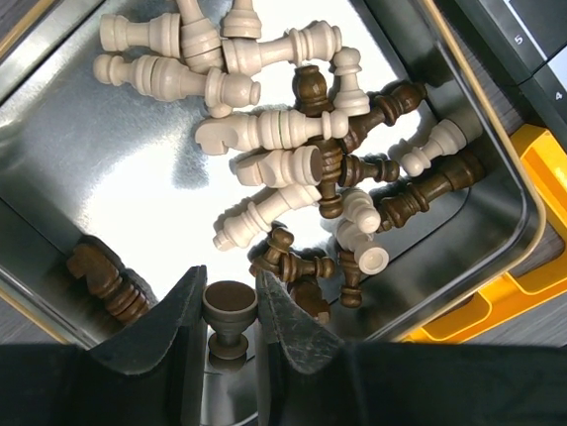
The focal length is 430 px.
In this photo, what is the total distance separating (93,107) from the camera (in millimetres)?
183

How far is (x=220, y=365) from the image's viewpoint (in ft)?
0.411

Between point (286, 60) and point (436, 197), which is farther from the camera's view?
point (436, 197)

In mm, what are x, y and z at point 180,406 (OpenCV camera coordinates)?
(-17, 33, 70)

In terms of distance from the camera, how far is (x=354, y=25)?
0.623ft

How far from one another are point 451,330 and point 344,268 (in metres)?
0.080

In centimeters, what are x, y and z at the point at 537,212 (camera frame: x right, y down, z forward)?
(9.8, 0.0, 17.7)

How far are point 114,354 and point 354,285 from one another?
15.8cm

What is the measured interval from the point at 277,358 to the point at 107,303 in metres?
0.156

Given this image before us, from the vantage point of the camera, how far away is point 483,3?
0.184 meters

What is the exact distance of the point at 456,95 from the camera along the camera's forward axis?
0.173m

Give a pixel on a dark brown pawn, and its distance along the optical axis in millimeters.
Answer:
(230, 303), 117 millimeters

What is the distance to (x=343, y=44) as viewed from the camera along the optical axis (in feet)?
0.630

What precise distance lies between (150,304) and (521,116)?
209 millimetres

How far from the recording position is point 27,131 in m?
0.181

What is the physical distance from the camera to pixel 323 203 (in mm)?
203

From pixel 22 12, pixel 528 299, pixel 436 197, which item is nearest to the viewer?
pixel 22 12

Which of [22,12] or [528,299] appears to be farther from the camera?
[528,299]
